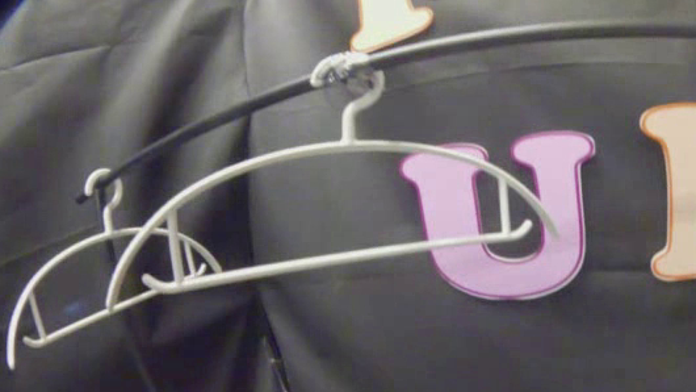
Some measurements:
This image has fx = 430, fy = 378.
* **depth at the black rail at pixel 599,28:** 10.4 inches
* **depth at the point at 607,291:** 20.7 inches
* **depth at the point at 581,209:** 21.7 inches
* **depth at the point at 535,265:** 23.1 inches
